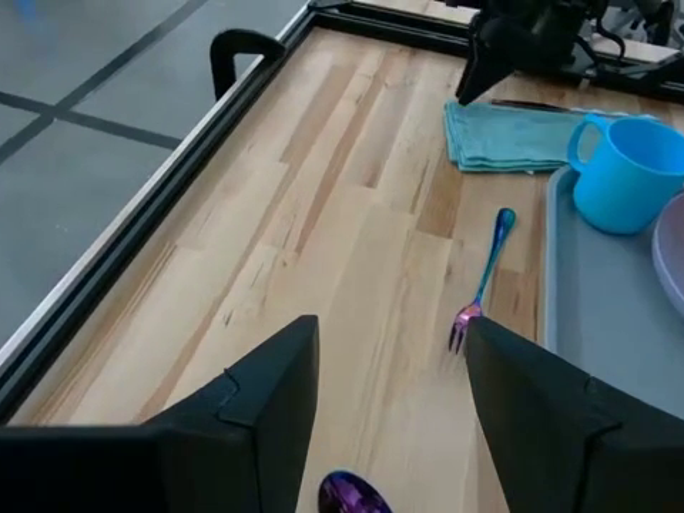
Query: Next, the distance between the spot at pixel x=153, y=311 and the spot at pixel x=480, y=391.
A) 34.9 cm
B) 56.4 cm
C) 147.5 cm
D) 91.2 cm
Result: A)
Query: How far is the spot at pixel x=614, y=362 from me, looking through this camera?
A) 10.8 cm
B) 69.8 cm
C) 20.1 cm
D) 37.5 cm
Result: D)
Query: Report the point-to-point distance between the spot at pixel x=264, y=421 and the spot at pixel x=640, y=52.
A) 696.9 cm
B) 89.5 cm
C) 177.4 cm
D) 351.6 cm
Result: B)
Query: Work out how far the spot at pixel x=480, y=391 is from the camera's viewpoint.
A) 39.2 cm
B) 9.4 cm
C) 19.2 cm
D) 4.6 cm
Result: B)
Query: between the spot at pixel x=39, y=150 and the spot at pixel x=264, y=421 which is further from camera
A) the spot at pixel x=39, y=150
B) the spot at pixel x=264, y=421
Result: A)
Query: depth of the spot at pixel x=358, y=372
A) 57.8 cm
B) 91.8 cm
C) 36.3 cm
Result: C)
